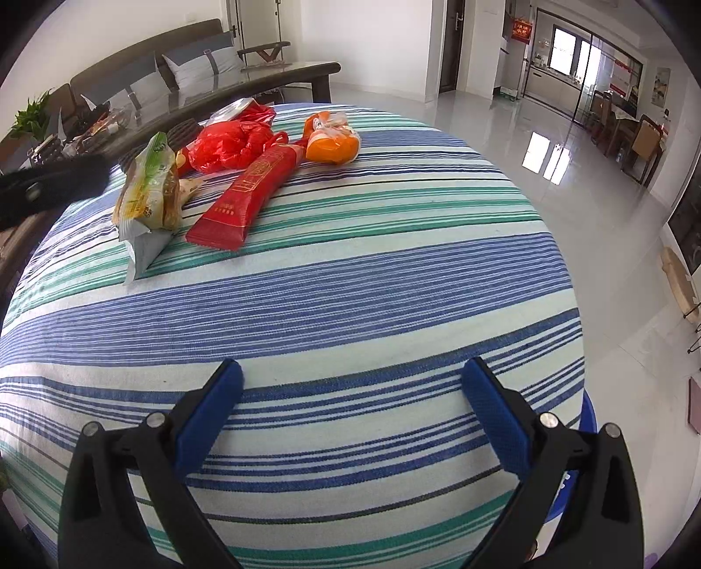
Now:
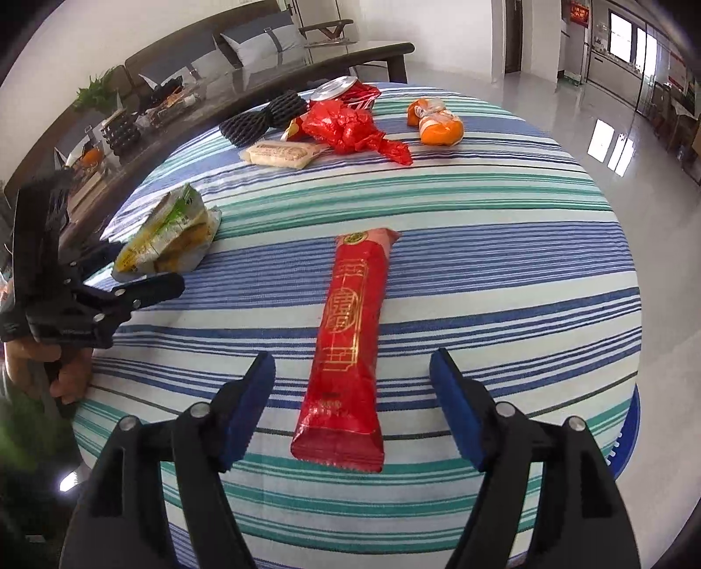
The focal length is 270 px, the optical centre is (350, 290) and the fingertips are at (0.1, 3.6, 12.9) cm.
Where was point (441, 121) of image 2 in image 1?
[332, 135]
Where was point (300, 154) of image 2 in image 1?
[178, 192]
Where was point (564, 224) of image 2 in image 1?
[472, 243]
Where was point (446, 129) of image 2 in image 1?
[335, 144]
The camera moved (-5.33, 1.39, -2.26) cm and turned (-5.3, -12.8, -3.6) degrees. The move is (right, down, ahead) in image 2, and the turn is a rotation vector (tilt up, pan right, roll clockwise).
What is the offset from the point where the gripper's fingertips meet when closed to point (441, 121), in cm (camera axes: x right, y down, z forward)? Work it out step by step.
Same point in image 1: (332, 135)
Lens distortion: too large to triangulate
Estimated depth: about 19.7 cm
Right of the camera: about 8.2 cm
Down from the camera: about -15.2 cm
From the fingertips = (right, down, depth) - fingertips = (8.2, -15.2, 19.7) - (0.1, 3.6, 12.9) = (8.1, -18.8, 6.8) cm
Between the fingers? no
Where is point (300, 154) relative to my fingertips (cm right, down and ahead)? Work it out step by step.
Same point in image 1: (178, 192)
Lens distortion: too large to triangulate
Estimated depth: about 23.2 cm
Right of the camera: about -4.8 cm
Down from the camera: about -13.0 cm
From the fingertips = (right, down, depth) - fingertips = (-4.8, -13.0, 23.2) - (0.1, 3.6, 12.9) = (-4.9, -16.6, 10.3) cm
Between the fingers? no
